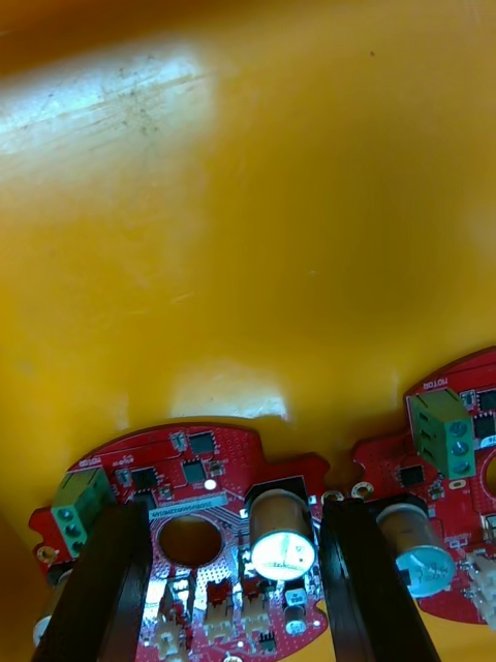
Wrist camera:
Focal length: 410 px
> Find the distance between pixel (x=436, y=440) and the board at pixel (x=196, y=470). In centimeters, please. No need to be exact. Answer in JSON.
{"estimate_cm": 6}
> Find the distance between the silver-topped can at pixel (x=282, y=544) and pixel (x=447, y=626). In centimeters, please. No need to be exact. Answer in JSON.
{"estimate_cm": 10}
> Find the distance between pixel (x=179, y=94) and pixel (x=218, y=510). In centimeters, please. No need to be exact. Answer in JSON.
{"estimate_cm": 10}
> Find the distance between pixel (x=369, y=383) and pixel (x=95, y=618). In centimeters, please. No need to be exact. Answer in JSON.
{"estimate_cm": 8}
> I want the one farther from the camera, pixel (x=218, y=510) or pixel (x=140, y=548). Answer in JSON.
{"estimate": "pixel (x=218, y=510)"}
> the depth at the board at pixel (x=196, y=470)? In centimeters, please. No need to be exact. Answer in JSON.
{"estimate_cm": 11}
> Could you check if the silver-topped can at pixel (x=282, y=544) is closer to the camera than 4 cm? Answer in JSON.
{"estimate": false}
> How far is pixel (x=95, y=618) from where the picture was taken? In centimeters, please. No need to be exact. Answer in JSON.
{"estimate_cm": 7}
